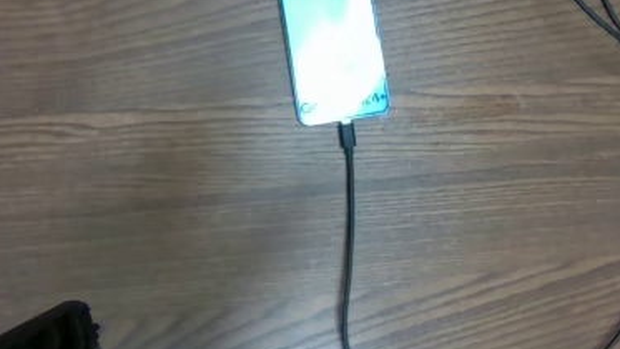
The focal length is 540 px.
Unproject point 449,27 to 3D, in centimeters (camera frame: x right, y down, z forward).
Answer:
(12.1, -12.7, 45.0)

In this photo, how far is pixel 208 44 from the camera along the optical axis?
0.43m

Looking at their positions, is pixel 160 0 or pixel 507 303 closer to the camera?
pixel 160 0

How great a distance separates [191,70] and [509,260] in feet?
1.03

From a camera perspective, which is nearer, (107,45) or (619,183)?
(107,45)

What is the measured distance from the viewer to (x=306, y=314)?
45.4cm

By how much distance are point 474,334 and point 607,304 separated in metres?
0.13

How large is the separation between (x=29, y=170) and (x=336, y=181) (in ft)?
0.77

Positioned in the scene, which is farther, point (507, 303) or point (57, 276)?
point (507, 303)

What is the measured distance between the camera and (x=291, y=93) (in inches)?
17.35

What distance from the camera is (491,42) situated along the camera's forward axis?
455 mm

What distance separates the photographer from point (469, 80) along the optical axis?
1.492ft

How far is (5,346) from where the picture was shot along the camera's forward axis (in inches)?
3.08

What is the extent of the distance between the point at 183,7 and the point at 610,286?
44.7 centimetres

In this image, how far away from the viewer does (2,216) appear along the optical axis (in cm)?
42.6

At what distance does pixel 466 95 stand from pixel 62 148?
1.074ft

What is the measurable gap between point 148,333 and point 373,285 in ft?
0.60

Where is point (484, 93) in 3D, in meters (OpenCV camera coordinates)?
(0.153, -0.070, 0.457)

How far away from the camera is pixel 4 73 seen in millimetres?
419

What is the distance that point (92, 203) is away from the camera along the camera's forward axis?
0.43 meters

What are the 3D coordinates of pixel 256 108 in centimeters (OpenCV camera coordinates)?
(-4.2, -5.3, 43.9)
